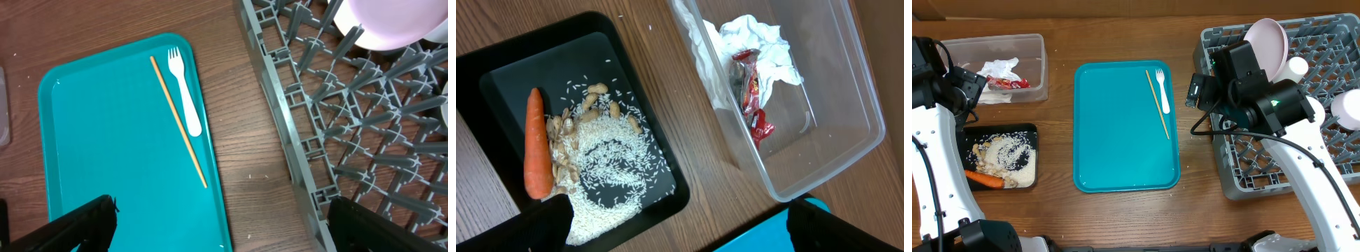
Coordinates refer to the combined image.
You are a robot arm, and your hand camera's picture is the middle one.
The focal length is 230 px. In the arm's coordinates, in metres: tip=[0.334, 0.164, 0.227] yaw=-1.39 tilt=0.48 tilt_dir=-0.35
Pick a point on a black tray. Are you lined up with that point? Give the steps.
Black tray: at (505, 84)
Spot straight below the gripper: (638, 143)
Offset right in the image: about -0.162 m
Offset up in the image: about 0.075 m
Image right, in the arm's axes = (cos(yaw), sin(yaw)) = (cos(-1.39), sin(-1.39)) = (0.180, -0.984)
Image up, in the arm's axes = (-sin(yaw), cos(yaw)) = (0.984, 0.180)
Move = offset right * image right + offset up * image up = -0.162 * (0.180, -0.984) + 0.075 * (0.984, 0.180) = (0.045, 0.173) m
Target = tip + move = (0.334, 0.164) + (0.045, 0.173) = (0.379, 0.337) m
Length of the move = sqrt(0.045^2 + 0.173^2) = 0.179 m
Lined up (within 0.02 m)? 0.179 >= 0.02, so no
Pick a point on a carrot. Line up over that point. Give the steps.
Carrot: at (537, 143)
Spot straight below the gripper: (638, 143)
Offset right in the image: about -0.120 m
Offset up in the image: about 0.005 m
Image right, in the arm's axes = (cos(yaw), sin(yaw)) = (cos(-1.39), sin(-1.39)) = (0.180, -0.984)
Image up, in the arm's axes = (-sin(yaw), cos(yaw)) = (0.984, 0.180)
Move = offset right * image right + offset up * image up = -0.120 * (0.180, -0.984) + 0.005 * (0.984, 0.180) = (-0.017, 0.119) m
Target = tip + move = (0.334, 0.164) + (-0.017, 0.119) = (0.317, 0.283) m
Length of the move = sqrt((-0.017)^2 + 0.119^2) = 0.120 m
Already lined up (within 0.02 m)? 0.120 >= 0.02, so no
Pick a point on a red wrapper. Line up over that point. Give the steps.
Red wrapper: at (753, 92)
Spot straight below the gripper: (638, 143)
Offset right in the image: about 0.145 m
Offset up in the image: about 0.071 m
Image right, in the arm's axes = (cos(yaw), sin(yaw)) = (cos(-1.39), sin(-1.39)) = (0.180, -0.984)
Image up, in the arm's axes = (-sin(yaw), cos(yaw)) = (0.984, 0.180)
Move = offset right * image right + offset up * image up = 0.145 * (0.180, -0.984) + 0.071 * (0.984, 0.180) = (0.096, -0.130) m
Target = tip + move = (0.334, 0.164) + (0.096, -0.130) = (0.430, 0.034) m
Length of the move = sqrt(0.096^2 + (-0.130)^2) = 0.162 m
Already lined up (within 0.02 m)? 0.162 >= 0.02, so no
